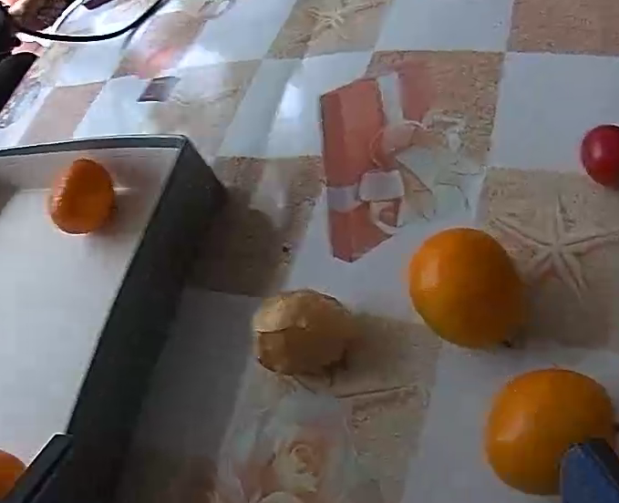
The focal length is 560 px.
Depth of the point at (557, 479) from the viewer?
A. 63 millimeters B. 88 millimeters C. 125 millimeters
C. 125 millimeters
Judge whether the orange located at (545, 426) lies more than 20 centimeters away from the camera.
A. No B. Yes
A. No
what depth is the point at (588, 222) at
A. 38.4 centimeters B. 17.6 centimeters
B. 17.6 centimeters
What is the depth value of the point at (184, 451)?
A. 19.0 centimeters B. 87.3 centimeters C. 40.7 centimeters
A. 19.0 centimeters
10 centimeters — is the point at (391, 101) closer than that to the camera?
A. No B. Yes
A. No
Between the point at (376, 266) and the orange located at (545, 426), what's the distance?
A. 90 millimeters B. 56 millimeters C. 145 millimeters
A. 90 millimeters
